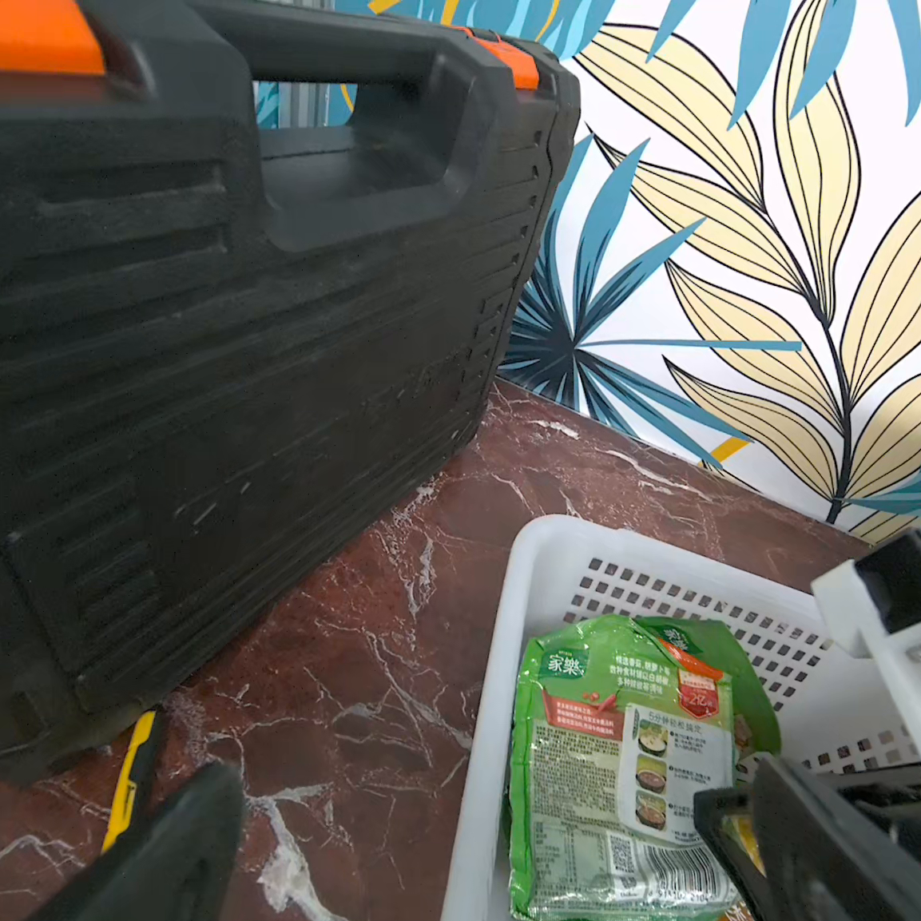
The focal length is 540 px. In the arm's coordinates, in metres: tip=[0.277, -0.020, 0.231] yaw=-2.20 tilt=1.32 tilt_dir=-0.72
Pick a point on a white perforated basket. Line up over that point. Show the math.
White perforated basket: at (585, 570)
Going straight down, the gripper lands: below the picture
Error right in the picture ≈ 0.101 m
Error up in the picture ≈ 0.167 m
Picture right, in the arm's axes = (cos(yaw), sin(yaw)) = (cos(-2.20), sin(-2.20)) = (-0.589, -0.808)
Picture up, in the arm's axes = (-sin(yaw), cos(yaw)) = (0.808, -0.589)
Move = error right × picture right + error up × picture up = 0.101 × (-0.589, -0.808) + 0.167 × (0.808, -0.589) = (0.075, -0.180) m
Goal = tip + move = (0.277, -0.020) + (0.075, -0.180) = (0.352, -0.200) m
Length of the move = √(0.075² + (-0.180)²) = 0.195 m
Already lined up (within 0.02 m)? 0.195 ≥ 0.02, so no
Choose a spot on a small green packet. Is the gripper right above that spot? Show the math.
Small green packet: at (701, 637)
Going straight down, the gripper lands: below the picture
Error right in the picture ≈ 0.179 m
Error up in the picture ≈ 0.144 m
Picture right, in the arm's axes = (cos(yaw), sin(yaw)) = (cos(-2.20), sin(-2.20)) = (-0.589, -0.808)
Picture up, in the arm's axes = (-sin(yaw), cos(yaw)) = (0.808, -0.589)
Move = error right × picture right + error up × picture up = 0.179 × (-0.589, -0.808) + 0.144 × (0.808, -0.589) = (0.011, -0.229) m
Goal = tip + move = (0.277, -0.020) + (0.011, -0.229) = (0.288, -0.249) m
Length of the move = √(0.011² + (-0.229)²) = 0.229 m
Lined up (within 0.02 m)? 0.229 ≥ 0.02, so no
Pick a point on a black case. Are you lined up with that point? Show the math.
Black case: at (121, 337)
Going straight down, the gripper lands: below the picture
Error right in the picture ≈ -0.110 m
Error up in the picture ≈ 0.102 m
Picture right, in the arm's axes = (cos(yaw), sin(yaw)) = (cos(-2.20), sin(-2.20)) = (-0.589, -0.808)
Picture up, in the arm's axes = (-sin(yaw), cos(yaw)) = (0.808, -0.589)
Move = error right × picture right + error up × picture up = -0.110 × (-0.589, -0.808) + 0.102 × (0.808, -0.589) = (0.147, 0.029) m
Goal = tip + move = (0.277, -0.020) + (0.147, 0.029) = (0.424, 0.009) m
Length of the move = √(0.147² + 0.029²) = 0.150 m
Lined up (within 0.02 m)? 0.150 ≥ 0.02, so no
